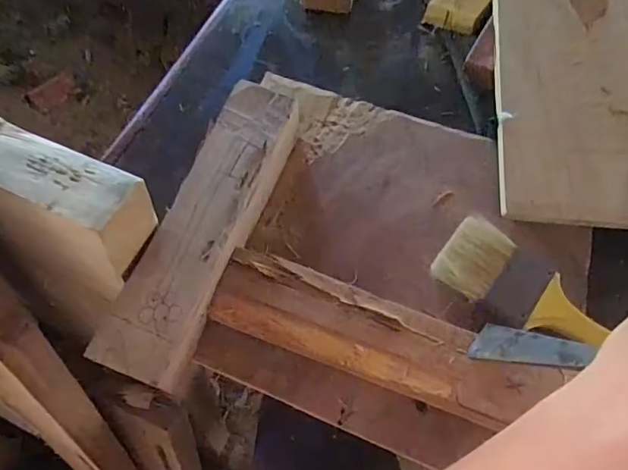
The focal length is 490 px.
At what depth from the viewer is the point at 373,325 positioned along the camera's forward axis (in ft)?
0.902

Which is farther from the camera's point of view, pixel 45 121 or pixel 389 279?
pixel 45 121

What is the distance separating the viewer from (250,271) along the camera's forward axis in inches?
11.31

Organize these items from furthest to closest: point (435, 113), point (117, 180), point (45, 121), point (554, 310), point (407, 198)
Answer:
1. point (45, 121)
2. point (435, 113)
3. point (407, 198)
4. point (554, 310)
5. point (117, 180)

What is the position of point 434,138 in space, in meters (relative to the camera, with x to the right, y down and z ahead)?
(0.088, -0.071, 0.357)

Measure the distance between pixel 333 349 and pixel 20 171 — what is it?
189 mm

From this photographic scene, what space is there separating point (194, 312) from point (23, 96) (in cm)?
129.1

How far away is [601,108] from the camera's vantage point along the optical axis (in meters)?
0.342

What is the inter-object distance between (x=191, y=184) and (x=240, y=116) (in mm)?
56

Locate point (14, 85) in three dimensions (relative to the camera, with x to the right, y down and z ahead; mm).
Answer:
(-788, -394, 1280)

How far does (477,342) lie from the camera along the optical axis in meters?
0.270

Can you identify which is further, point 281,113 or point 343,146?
point 343,146

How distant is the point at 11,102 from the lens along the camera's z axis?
1261 millimetres

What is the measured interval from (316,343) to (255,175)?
0.106 metres

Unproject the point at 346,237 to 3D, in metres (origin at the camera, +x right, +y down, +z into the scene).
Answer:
(0.022, 0.002, 0.324)

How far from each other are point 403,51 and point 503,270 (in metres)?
0.218

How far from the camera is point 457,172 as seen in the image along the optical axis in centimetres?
34.5

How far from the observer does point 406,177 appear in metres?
0.342

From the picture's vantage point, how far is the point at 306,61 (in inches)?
16.43

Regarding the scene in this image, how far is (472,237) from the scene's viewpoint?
311 mm

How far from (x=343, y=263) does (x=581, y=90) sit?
8.34 inches

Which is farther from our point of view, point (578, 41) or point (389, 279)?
point (578, 41)

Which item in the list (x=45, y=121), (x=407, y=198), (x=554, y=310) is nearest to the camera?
(x=554, y=310)
